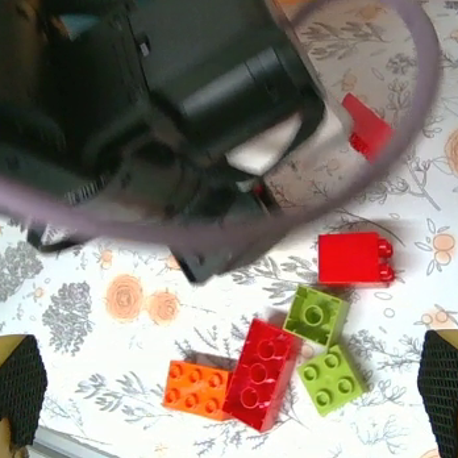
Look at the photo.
**Question:** To swap the orange lego located at (x=198, y=387) and the green lego located at (x=332, y=383), which way should someone at the camera slide the orange lego located at (x=198, y=387), left or right?
**Answer:** Right.

**Question:** To crop this photo so the orange lego located at (x=198, y=387) stays in but the green lego located at (x=332, y=383) is cut off, which side should I trim from, right or left?
**Answer:** Right.

